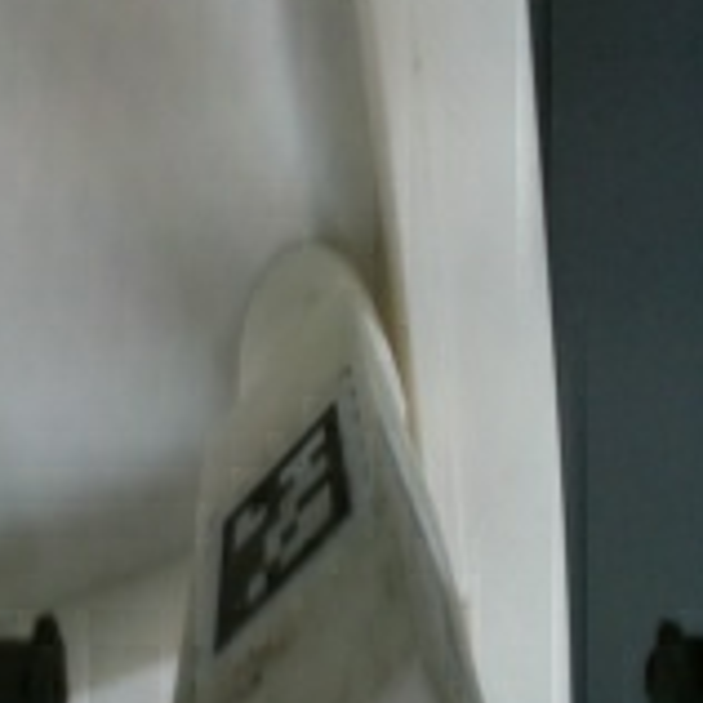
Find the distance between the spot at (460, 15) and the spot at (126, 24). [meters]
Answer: Straight line: 0.069 m.
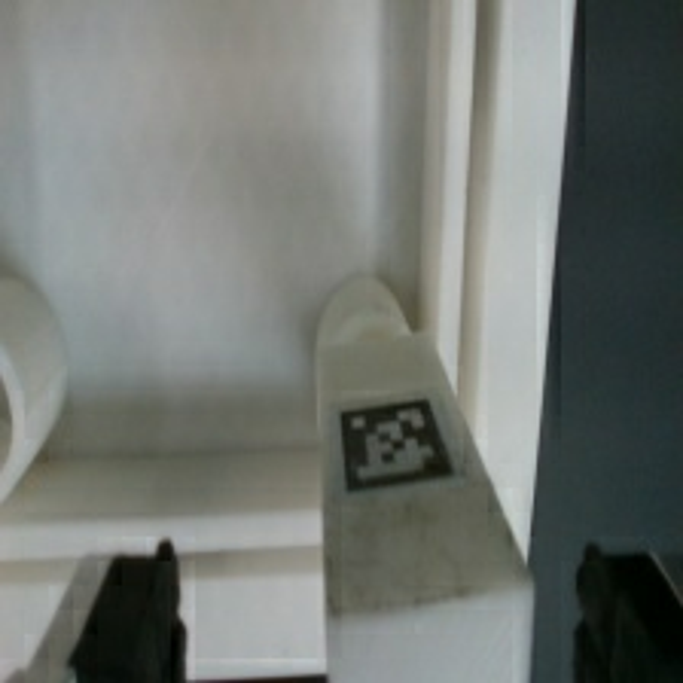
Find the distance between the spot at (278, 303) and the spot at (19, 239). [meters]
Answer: Straight line: 0.083 m.
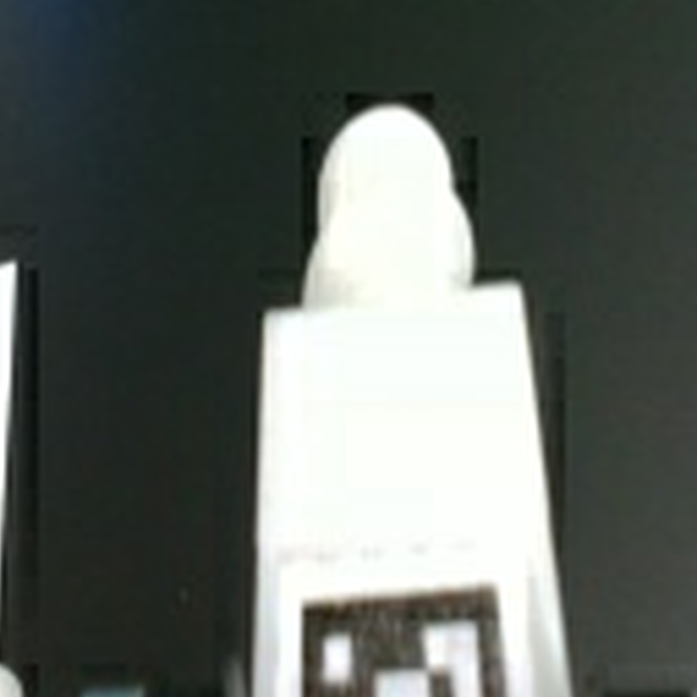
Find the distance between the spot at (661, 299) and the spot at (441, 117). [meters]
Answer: Straight line: 0.072 m.
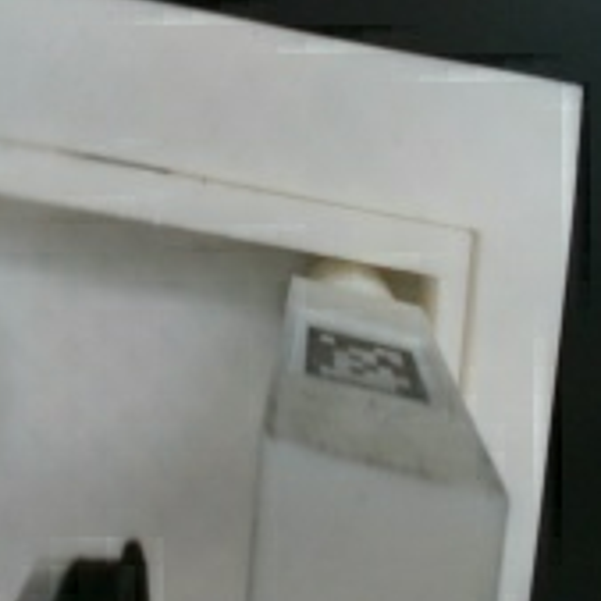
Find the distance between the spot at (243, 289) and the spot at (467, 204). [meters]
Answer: Straight line: 0.064 m.
